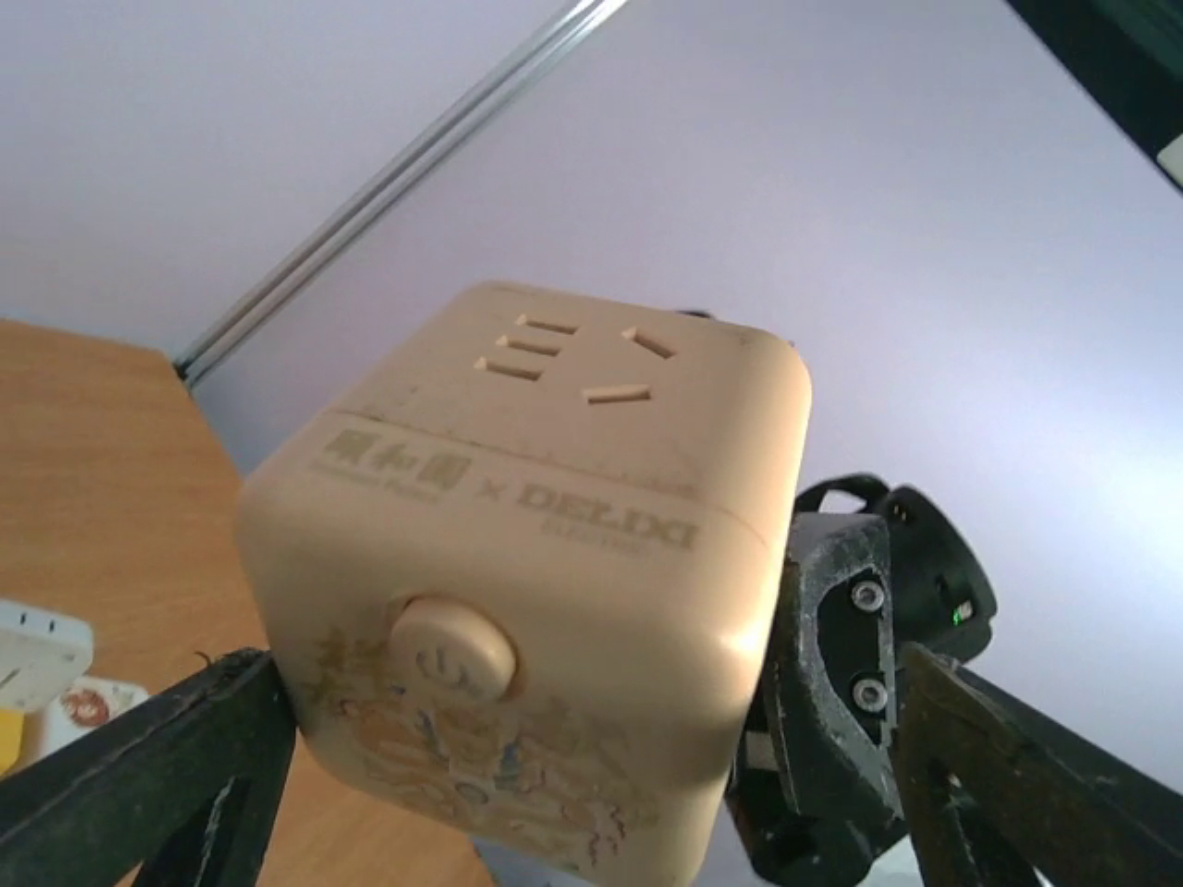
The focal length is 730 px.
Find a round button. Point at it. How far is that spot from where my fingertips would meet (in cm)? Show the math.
Where the fingertips would meet: pixel (590, 694), depth ≈ 9.5 cm
Round button: pixel (450, 647), depth ≈ 7.4 cm
Ahead = object depth - fingertip depth = 7.4 - 9.5 = -2.1 cm
Right of the fingertips ≈ -1.4 cm
Down from the fingertips ≈ -1.2 cm
Straight-line distance = sqrt(ahead^2 + right^2 + down^2) = sqrt((-2.1)^2 + (-1.4)^2 + (-1.2)^2) = 2.8 cm
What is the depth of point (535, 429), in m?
0.09
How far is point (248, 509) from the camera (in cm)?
7.7
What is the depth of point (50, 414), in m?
0.63
